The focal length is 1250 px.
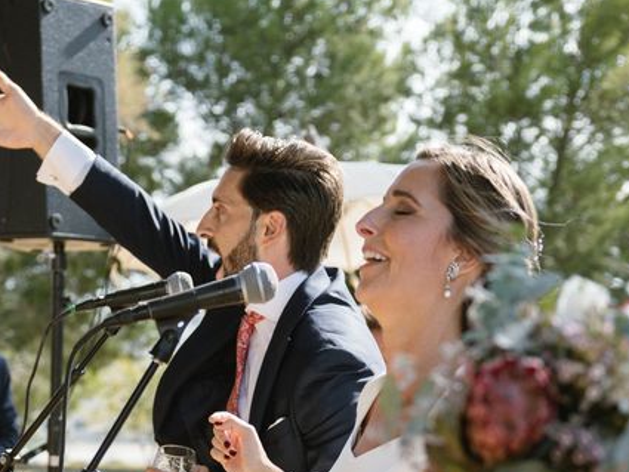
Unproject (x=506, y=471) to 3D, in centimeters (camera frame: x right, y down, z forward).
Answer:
(22, 27, 145)

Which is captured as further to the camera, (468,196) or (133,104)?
(133,104)

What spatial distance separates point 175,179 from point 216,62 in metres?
2.37

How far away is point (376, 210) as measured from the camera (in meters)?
2.72

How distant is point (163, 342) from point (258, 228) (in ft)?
1.92

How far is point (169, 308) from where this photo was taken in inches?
105

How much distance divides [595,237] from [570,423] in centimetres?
1744

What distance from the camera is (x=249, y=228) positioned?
3.48 metres

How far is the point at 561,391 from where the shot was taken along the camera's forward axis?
4.88 feet

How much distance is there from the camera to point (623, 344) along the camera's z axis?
1.50 metres

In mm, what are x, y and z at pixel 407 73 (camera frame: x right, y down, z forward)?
(1580, -2758, 21276)

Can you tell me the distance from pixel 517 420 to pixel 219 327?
2070 millimetres

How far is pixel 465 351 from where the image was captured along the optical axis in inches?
62.9

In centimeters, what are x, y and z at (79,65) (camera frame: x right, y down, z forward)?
(-102, -74, 542)

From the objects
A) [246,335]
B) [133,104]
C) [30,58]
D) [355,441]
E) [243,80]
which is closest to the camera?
[355,441]

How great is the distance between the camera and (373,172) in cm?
806

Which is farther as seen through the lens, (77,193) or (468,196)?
(77,193)

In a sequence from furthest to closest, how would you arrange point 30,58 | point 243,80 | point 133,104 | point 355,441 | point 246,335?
1. point 243,80
2. point 133,104
3. point 30,58
4. point 246,335
5. point 355,441

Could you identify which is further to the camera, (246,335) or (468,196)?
(246,335)

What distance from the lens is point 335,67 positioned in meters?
21.3

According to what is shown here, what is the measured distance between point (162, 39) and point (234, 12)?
4.47 feet

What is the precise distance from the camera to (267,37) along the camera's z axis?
21.6 metres

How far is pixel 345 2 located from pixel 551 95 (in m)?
4.52
